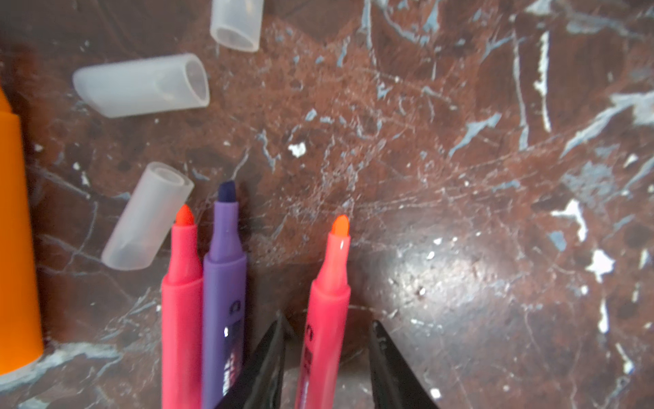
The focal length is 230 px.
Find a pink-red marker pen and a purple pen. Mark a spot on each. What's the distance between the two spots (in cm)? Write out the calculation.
Pink-red marker pen: pixel (330, 288), depth: about 8.3 cm
Purple pen: pixel (226, 264), depth: about 8.2 cm
Gap across the image: about 3.8 cm
Depth gap = 8.3 - 8.2 = 0.1 cm
Distance = sqrt(gap across the image^2 + depth gap^2) = sqrt(3.8^2 + 0.1^2) = 3.8 cm
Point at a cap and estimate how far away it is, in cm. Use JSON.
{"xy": [164, 188], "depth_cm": 8.0}
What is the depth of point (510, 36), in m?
0.08
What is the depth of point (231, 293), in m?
0.08
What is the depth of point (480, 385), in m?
0.10
